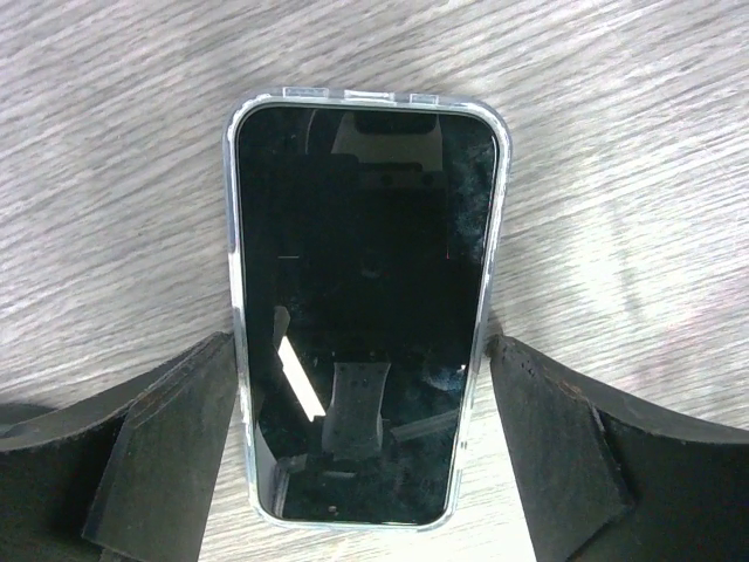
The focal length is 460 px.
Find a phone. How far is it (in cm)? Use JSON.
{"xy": [365, 196], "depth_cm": 12.7}
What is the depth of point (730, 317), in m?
0.146
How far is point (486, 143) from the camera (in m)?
0.121
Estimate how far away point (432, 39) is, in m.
0.116
